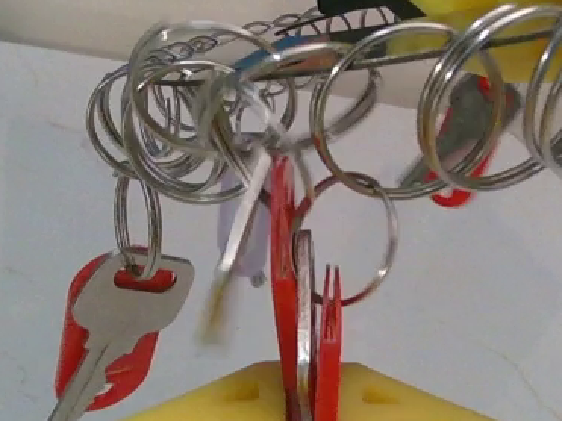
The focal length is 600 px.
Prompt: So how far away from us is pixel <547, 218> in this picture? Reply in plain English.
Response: Roughly 607 mm from the viewpoint.

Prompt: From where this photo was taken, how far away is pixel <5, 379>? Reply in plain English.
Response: I'd estimate 286 mm.

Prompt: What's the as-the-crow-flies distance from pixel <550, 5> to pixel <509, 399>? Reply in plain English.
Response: The distance is about 353 mm.

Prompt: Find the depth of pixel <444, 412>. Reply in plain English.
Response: The depth is 75 mm.

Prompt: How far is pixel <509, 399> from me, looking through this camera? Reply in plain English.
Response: 373 mm.

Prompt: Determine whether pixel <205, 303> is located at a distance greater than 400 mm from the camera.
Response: no

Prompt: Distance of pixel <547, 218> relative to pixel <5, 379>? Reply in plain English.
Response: Straight line: 522 mm.

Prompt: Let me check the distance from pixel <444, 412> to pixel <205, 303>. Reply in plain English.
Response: It comes to 263 mm.

